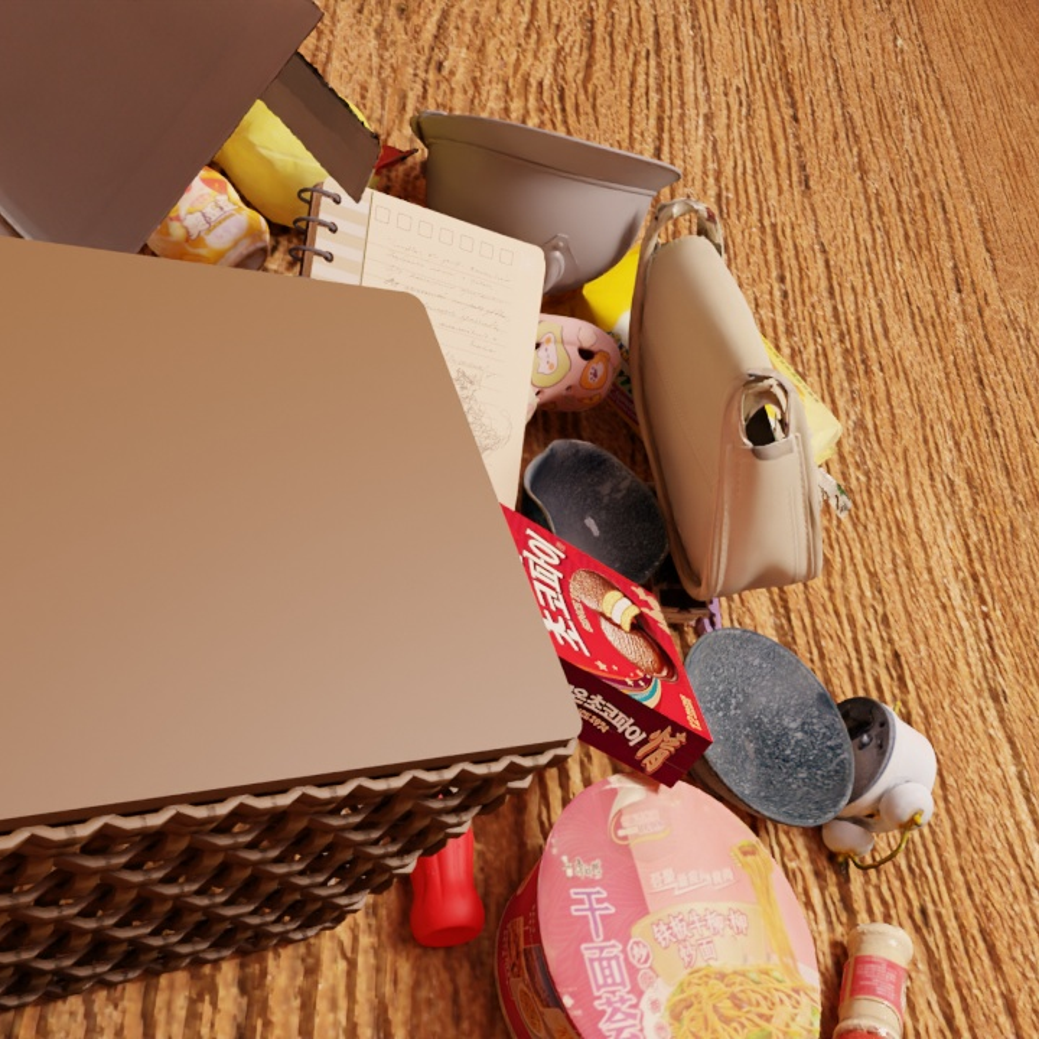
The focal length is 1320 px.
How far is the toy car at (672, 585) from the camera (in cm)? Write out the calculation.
Edges: (659, 563), (707, 631)
Real span ≈ 5.7 cm
Apparent span = √((707 - 659)² + (631 - 563)²) = 83 px
Distance from the camera = focal length × real span / apparent span = 1320 × 5.7 / 83 = 90.7 cm
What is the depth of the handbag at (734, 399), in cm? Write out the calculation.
Edges: (676, 198), (775, 587)
Real span ≈ 26.2 cm
Apparent span = √((775 - 676)² + (587 - 198)²) = 401 px
Distance from the camera = focal length × real span / apparent span = 1320 × 26.2 / 401 = 86.2 cm
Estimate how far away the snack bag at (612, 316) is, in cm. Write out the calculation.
Edges: (587, 284), (825, 463)
Real span ≈ 23.2 cm
Apparent span = √((825 - 587)² + (463 - 284)²) = 298 px
Distance from the camera = focal length × real span / apparent span = 1320 × 23.2 / 298 = 102.8 cm
